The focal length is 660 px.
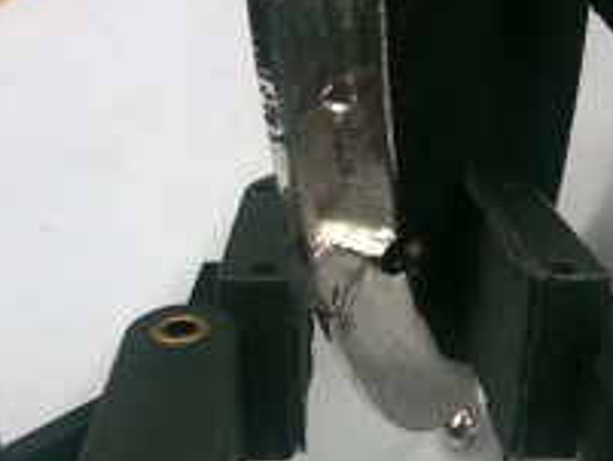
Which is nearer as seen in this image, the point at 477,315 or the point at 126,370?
the point at 126,370

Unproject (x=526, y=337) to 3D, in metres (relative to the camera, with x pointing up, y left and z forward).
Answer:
(-0.013, -0.028, 0.081)

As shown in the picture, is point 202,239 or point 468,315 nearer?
point 468,315

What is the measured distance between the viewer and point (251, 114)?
267 mm

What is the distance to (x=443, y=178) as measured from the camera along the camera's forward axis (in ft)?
0.311

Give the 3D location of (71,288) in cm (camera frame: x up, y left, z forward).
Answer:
(-1.9, 7.4, 21.4)

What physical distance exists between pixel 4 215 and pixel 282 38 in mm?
199

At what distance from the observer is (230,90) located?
0.280 m

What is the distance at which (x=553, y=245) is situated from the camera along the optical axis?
0.280ft

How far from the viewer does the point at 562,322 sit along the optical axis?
0.080m

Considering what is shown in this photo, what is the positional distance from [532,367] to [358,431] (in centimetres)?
9.5

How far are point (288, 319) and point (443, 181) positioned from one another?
0.031 meters

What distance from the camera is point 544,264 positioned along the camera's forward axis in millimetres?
81

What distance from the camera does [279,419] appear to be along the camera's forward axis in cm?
8.5

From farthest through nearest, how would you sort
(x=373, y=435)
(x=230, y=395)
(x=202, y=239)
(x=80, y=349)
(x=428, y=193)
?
1. (x=202, y=239)
2. (x=80, y=349)
3. (x=373, y=435)
4. (x=428, y=193)
5. (x=230, y=395)

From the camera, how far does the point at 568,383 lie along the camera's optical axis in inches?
3.25

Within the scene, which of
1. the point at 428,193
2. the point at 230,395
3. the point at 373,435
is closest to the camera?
the point at 230,395

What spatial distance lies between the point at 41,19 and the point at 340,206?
30.8 cm

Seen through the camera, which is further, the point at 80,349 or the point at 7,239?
the point at 7,239

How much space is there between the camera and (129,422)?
6.3cm

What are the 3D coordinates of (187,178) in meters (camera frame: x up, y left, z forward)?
(0.019, 0.043, 0.244)

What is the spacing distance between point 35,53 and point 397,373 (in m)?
0.282

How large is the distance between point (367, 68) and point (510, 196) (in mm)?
36
